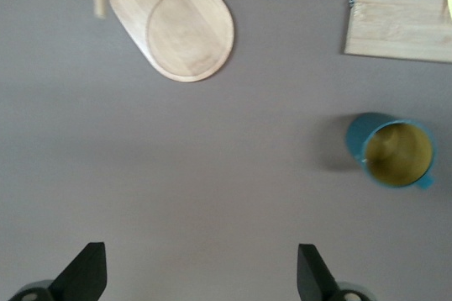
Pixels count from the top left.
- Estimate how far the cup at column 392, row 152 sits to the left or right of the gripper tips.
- right by 25.4 cm
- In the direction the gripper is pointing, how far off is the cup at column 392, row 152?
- 30.1 cm
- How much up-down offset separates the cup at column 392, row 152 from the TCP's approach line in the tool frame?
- up by 1.6 cm
